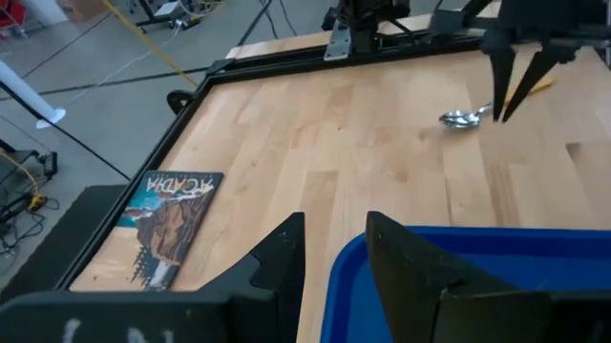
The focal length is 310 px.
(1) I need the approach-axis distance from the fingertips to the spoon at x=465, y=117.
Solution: about 0.348 m
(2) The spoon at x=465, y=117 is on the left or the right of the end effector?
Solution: right
